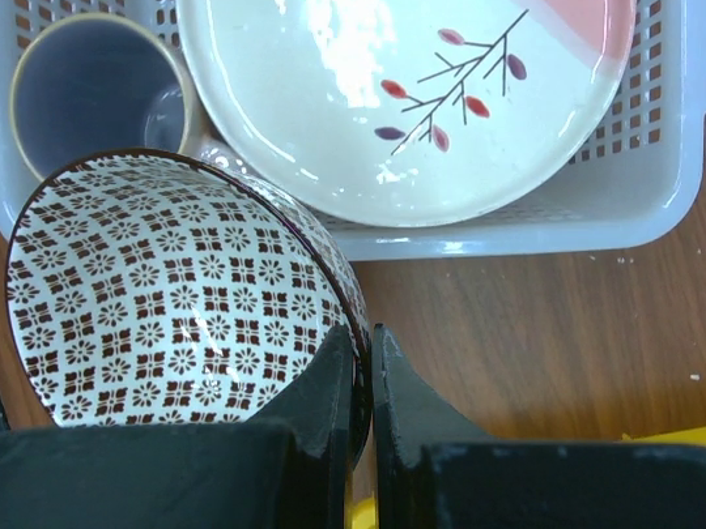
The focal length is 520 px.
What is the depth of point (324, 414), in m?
0.084
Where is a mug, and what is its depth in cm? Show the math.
Location: (97, 92)
Edge pixels: (9, 105), (190, 76)
Size in pixels = sqrt((190 - 9)^2 + (105 - 76)^2) = 183 px
Actual size ≈ 8.5 cm
Distance = focal length * actual size / size in pixels = 520 * 8.5 / 183 = 24.2 cm
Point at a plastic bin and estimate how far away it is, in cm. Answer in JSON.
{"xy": [672, 203], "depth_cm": 23.8}
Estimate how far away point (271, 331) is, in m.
0.179
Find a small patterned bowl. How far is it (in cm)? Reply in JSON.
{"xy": [175, 294], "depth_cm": 17.8}
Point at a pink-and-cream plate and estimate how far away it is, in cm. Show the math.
Location: (424, 72)
Edge pixels: (199, 90), (615, 90)
Size in pixels = 615 - 199 = 416 px
Actual size ≈ 19.0 cm
Distance = focal length * actual size / size in pixels = 520 * 19.0 / 416 = 23.8 cm
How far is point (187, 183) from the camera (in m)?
0.151
